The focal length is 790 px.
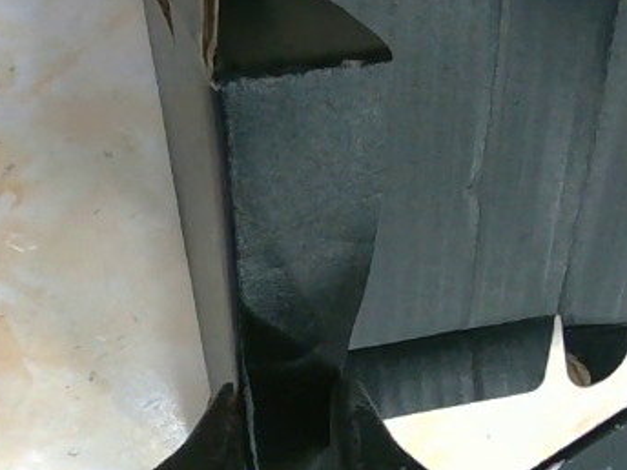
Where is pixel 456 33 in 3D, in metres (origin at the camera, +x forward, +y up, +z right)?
(0.178, 0.044, 0.031)

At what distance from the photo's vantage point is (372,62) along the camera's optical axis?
9.8 cm

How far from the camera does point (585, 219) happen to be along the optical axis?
214 millimetres

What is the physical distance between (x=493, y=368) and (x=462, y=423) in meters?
0.03

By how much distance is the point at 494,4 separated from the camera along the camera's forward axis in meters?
0.18

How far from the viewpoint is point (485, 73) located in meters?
0.18

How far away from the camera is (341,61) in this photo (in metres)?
0.10

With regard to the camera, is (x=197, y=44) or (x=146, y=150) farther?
(x=146, y=150)

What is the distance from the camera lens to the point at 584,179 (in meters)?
0.21

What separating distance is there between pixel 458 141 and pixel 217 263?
9.7 cm

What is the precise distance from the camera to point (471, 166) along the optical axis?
19.8cm

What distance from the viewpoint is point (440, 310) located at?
0.734 ft

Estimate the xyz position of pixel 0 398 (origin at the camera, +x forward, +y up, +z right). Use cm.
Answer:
(20.2, -4.3, -8.2)

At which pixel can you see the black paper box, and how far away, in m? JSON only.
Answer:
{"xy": [456, 133], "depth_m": 0.192}

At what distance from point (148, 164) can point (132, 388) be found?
68 millimetres

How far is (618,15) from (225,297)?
4.71 inches

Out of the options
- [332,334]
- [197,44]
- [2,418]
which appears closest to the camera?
[197,44]

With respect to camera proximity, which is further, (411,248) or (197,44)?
(411,248)
